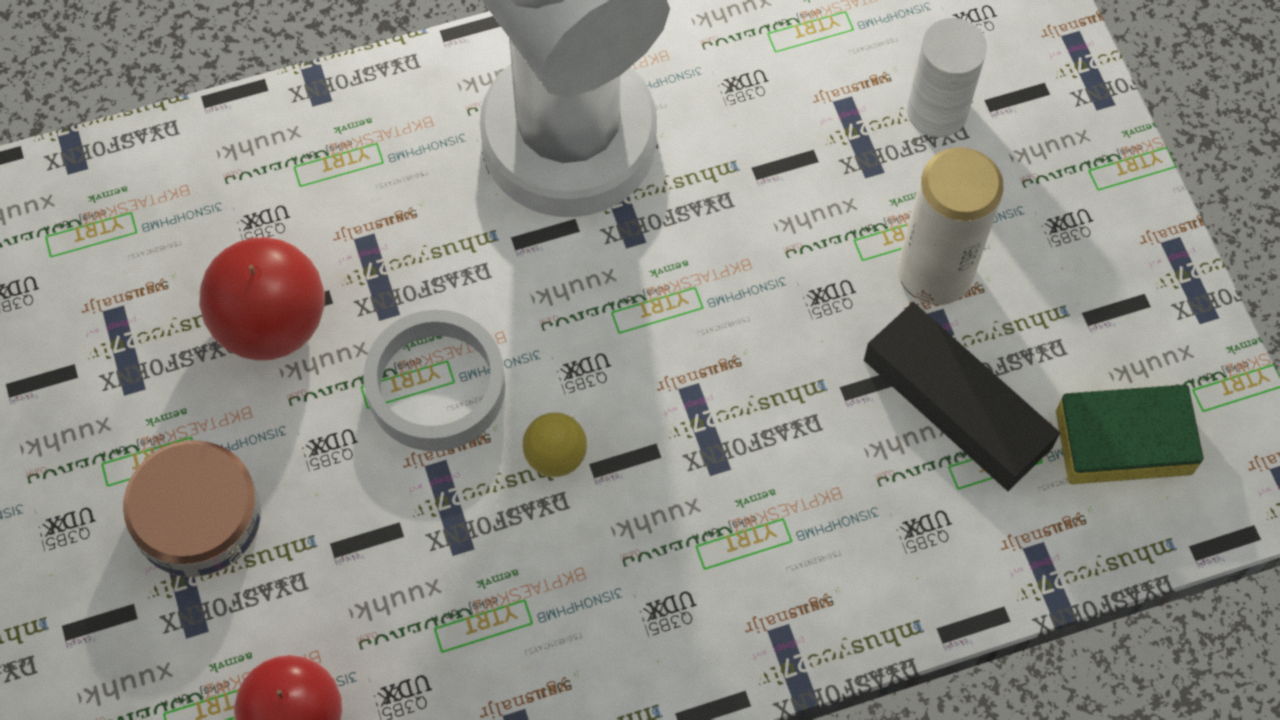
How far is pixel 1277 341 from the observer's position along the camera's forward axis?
2383 mm

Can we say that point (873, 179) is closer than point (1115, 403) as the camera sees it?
No

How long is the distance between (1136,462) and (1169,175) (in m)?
0.24

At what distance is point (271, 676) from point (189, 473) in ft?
0.52

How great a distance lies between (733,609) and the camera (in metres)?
1.39

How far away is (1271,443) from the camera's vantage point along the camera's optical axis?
143.5cm

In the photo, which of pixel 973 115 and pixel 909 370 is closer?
pixel 909 370

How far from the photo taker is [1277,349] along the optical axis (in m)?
2.38

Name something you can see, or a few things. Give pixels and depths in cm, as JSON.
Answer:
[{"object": "ball", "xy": [554, 444], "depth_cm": 138.6}, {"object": "cylinder", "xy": [946, 77], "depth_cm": 145.5}]

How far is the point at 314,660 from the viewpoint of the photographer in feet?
4.49

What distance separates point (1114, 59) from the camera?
61.27 inches

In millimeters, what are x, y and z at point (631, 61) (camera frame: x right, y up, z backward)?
(-5, 191, -1363)

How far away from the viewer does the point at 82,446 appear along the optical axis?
142.7cm

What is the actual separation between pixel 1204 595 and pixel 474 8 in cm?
108.0

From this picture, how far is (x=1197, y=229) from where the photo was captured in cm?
150.0

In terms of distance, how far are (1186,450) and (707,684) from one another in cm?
35.1

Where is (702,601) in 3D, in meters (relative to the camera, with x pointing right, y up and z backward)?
(0.041, -0.157, -1.387)
